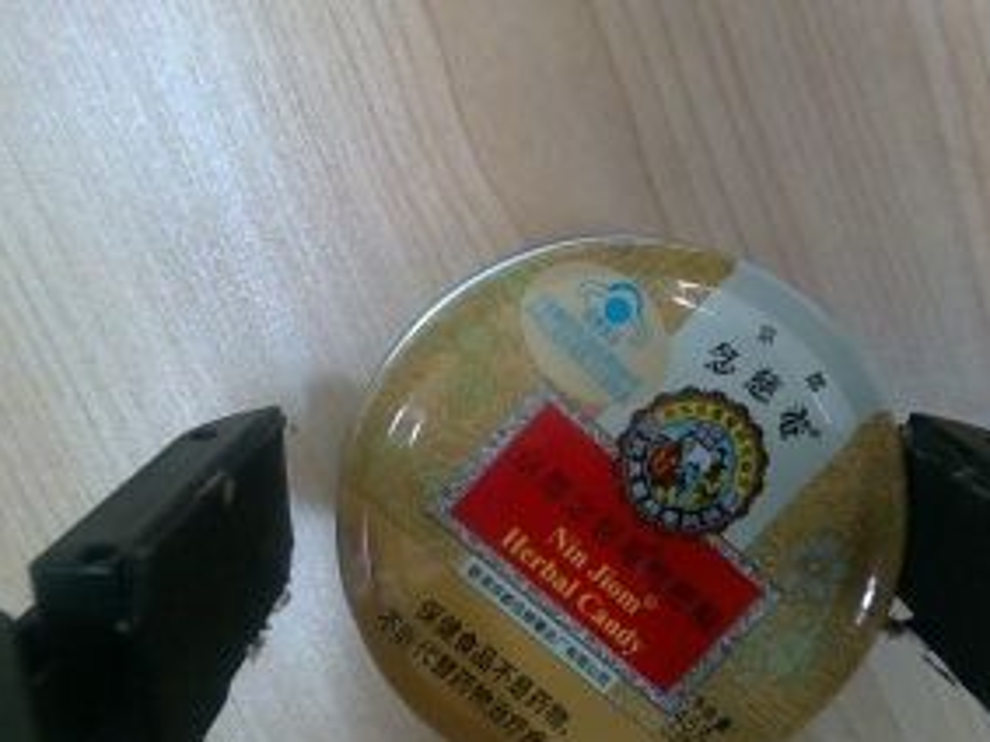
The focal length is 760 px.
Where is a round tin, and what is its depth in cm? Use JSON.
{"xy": [620, 512], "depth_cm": 9.3}
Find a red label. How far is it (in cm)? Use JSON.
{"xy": [652, 589], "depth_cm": 9.5}
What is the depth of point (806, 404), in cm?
9.0
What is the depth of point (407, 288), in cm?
10.9
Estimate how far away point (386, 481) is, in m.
0.081
